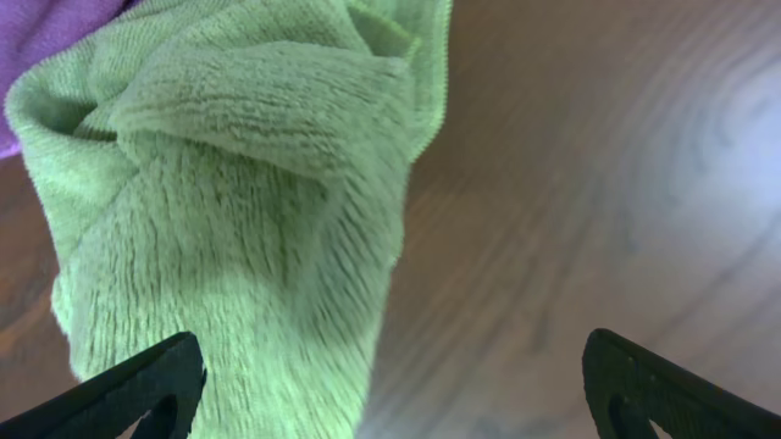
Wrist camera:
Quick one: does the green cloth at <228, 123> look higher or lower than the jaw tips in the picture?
Higher
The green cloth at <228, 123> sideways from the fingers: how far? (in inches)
Left by 2.0in
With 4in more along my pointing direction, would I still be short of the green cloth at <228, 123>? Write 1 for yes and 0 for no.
0
